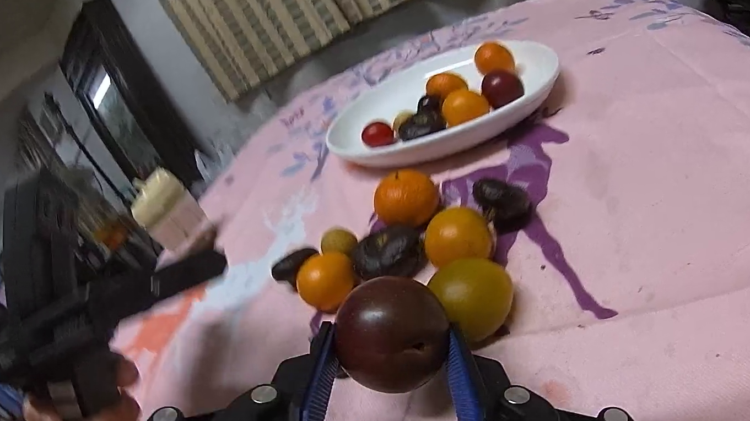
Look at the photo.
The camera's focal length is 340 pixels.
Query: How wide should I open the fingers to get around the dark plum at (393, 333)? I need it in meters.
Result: Roughly 0.039 m.
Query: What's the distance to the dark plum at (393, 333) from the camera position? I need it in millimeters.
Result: Looks like 103 mm.
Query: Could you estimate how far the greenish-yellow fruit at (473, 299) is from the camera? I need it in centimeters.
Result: Estimated at 13.3 cm.
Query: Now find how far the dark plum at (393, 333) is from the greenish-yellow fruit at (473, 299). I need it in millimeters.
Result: Approximately 44 mm.
